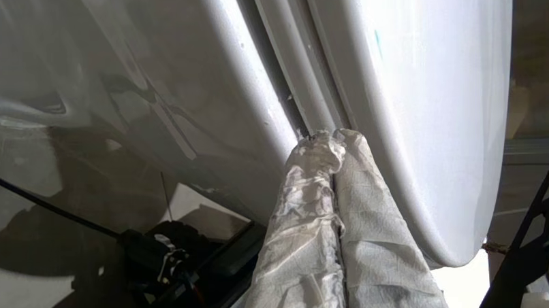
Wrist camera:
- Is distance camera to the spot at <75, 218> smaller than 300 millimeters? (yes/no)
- No.
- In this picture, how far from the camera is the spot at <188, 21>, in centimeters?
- About 14.1 centimeters.
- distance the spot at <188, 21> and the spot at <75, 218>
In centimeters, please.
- About 39.5 centimeters.
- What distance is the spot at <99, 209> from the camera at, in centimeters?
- About 55.4 centimeters.
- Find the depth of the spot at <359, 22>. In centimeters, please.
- About 13.7 centimeters.
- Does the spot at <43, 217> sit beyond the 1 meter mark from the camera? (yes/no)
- No.
